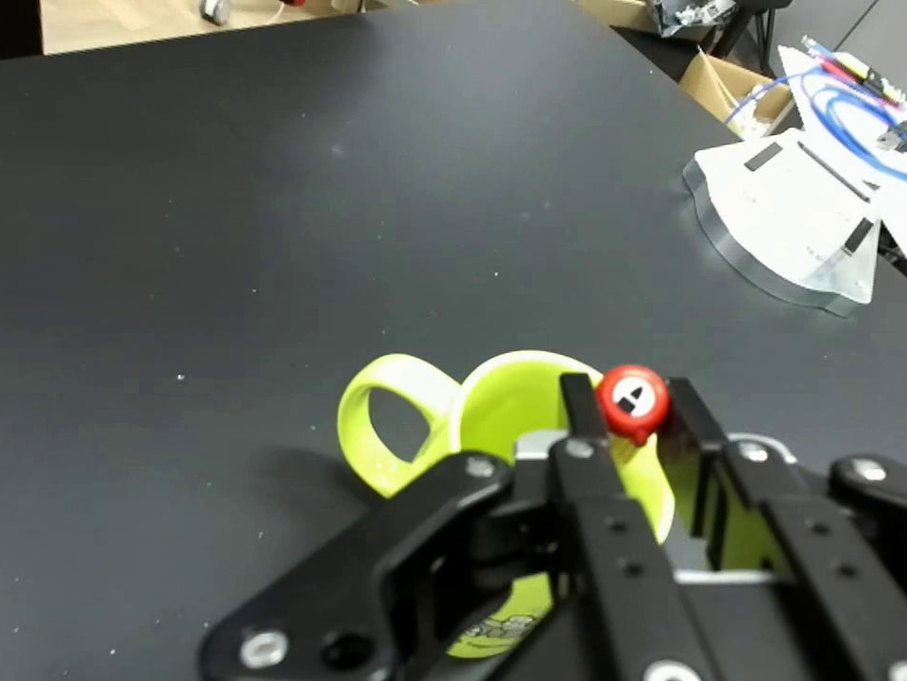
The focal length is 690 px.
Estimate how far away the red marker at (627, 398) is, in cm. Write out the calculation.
Physical size ≈ 1.6 cm
Opposite edges: (600, 382), (663, 420)
Size in pixels = √((663 - 600)² + (420 - 382)²) = 74 px
Distance from the camera = focal length × physical size / size in pixels = 690 × 1.6 / 74 = 14.9 cm
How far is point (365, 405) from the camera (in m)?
0.287
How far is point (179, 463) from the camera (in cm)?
27.6
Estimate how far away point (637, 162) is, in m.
0.581
